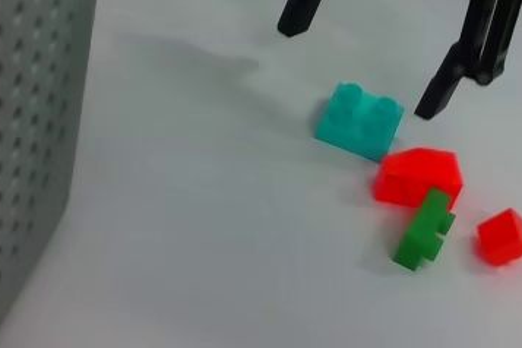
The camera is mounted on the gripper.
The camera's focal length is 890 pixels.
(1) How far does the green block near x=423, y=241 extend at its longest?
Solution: 0.032 metres
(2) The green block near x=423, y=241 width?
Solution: 0.012 metres
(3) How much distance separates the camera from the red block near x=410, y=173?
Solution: 0.341 metres
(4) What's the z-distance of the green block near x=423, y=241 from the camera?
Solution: 0.317 metres
